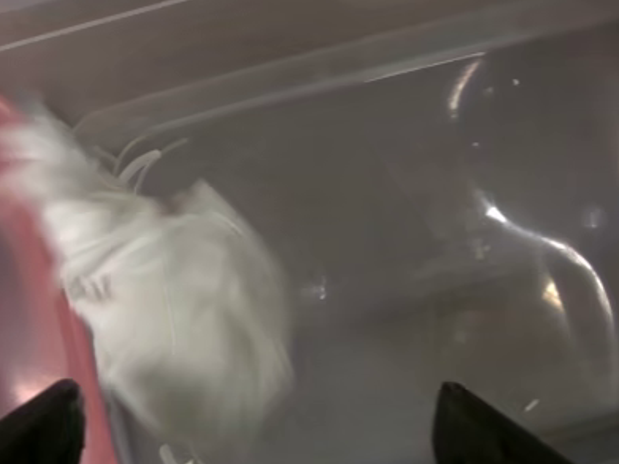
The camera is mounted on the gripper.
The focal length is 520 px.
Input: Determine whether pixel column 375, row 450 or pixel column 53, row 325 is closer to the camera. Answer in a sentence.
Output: Of pixel column 375, row 450 and pixel column 53, row 325, the lower depth value goes to pixel column 53, row 325.
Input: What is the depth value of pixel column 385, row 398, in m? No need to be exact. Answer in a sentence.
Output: Measured from the camera, pixel column 385, row 398 is 0.21 m away.
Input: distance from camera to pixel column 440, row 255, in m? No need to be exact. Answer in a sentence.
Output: The depth of pixel column 440, row 255 is 0.22 m.
